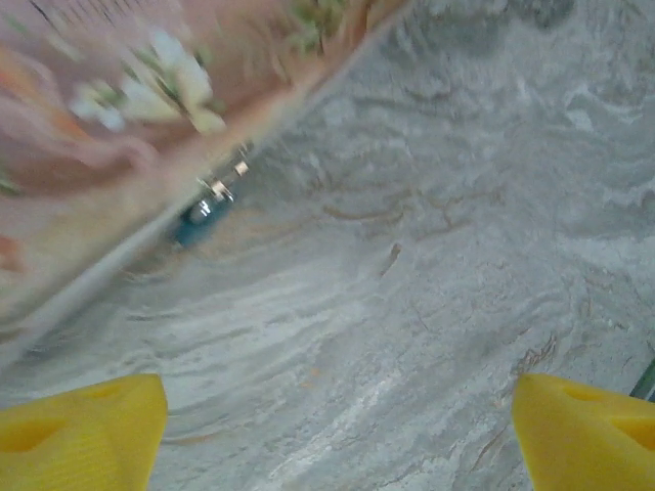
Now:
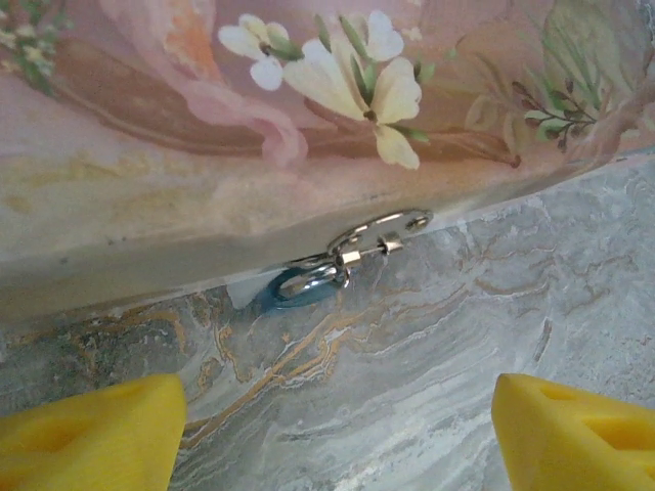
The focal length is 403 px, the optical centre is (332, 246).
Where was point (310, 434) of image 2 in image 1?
[154, 317]
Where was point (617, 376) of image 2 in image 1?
[466, 293]
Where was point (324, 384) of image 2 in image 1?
[169, 281]
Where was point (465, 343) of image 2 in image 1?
[307, 257]
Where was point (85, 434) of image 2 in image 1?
on the gripper
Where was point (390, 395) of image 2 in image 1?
[229, 293]
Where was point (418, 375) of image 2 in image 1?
[257, 280]
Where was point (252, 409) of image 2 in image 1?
[103, 296]
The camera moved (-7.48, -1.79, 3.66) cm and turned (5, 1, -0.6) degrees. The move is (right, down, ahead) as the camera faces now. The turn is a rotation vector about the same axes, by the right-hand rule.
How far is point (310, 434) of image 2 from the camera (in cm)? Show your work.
Match in image 1: (154, 317)
Lens distortion: small
Without the rotation = (154, 317) rotated by (-5, -1, 0.6) degrees = (141, 353)
Parallax in x = 141 - 310 = -169 px
Pixels from centre = 141 - 332 = -191 px
Depth = (focal length × move right - pixels from centre × move ahead) / parallax = (403 × (-7.48) - (-191) × 3.66) / (-169) = (-3014.44 - (-699.06)) / (-169) = -2315.38 / (-169) = 13.7 cm
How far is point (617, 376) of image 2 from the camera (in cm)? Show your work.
Match in image 1: (466, 293)
Lens distortion: small
Without the rotation = (466, 293) rotated by (-5, -1, 0.6) degrees = (459, 330)
Parallax in x = 459 - 617 = -158 px
Pixels from centre = 459 - 332 = 127 px
Depth = (focal length × move right - pixels from centre × move ahead) / parallax = (403 × (-7.48) - 127 × 3.66) / (-158) = (-3014.44 - 464.82) / (-158) = -3479.26 / (-158) = 22.0 cm
